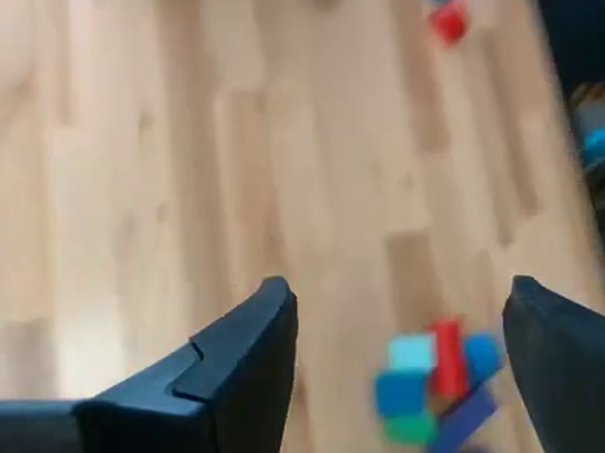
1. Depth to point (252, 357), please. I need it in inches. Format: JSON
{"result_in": 2.9}
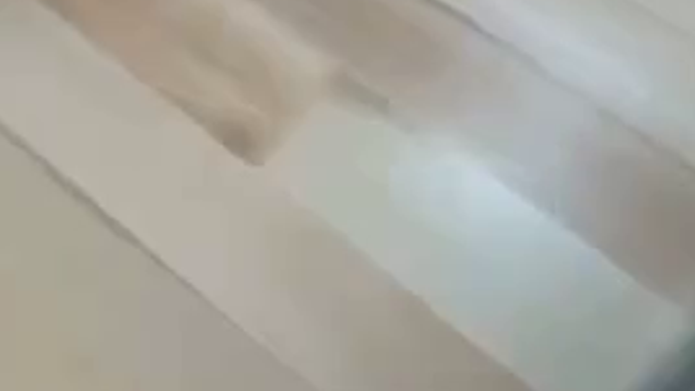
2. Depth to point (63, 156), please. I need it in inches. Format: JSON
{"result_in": 11.8}
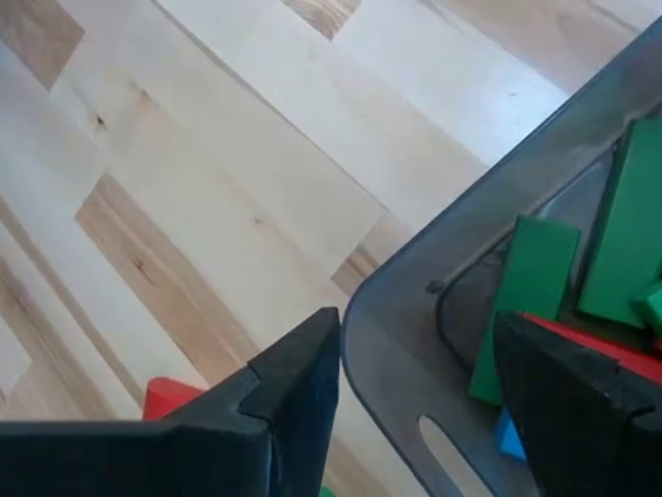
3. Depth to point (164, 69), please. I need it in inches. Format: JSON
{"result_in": 10.5}
